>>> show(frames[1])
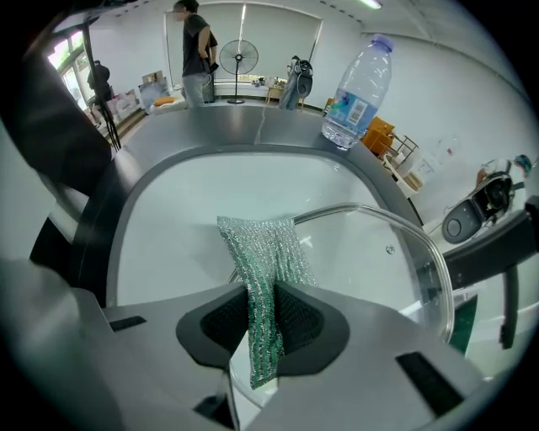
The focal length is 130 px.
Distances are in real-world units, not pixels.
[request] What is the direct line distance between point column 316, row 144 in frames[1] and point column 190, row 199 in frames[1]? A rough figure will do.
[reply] That's roughly 20 cm.
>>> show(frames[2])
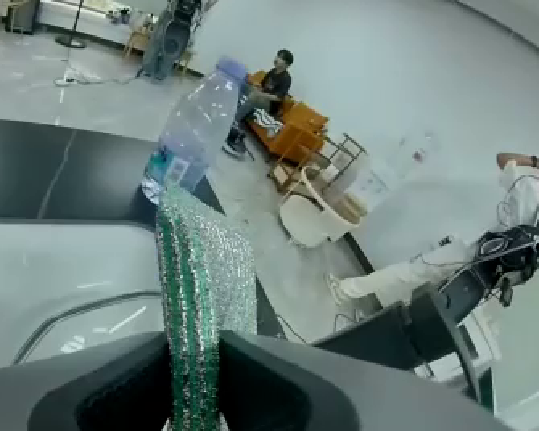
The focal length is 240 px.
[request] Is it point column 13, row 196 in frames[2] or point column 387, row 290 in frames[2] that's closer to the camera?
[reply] Closer: point column 13, row 196 in frames[2]
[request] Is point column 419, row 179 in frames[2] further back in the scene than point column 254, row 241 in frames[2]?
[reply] yes
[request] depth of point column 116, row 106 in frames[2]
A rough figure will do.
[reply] 175 cm from the camera.
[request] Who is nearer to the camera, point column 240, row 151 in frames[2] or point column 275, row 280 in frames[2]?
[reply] Pretty sure it's point column 275, row 280 in frames[2].
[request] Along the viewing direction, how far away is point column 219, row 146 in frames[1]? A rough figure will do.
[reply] That's 14 cm.
